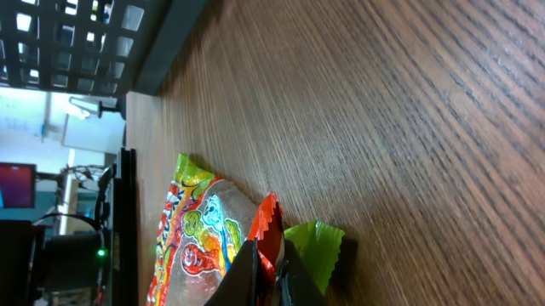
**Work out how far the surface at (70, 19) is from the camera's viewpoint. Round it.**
21 cm

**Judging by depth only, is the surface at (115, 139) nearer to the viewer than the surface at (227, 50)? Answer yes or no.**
no

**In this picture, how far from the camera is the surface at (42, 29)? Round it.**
22 cm

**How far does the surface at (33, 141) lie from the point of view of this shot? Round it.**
279 cm

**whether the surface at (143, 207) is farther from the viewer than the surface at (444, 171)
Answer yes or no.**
yes

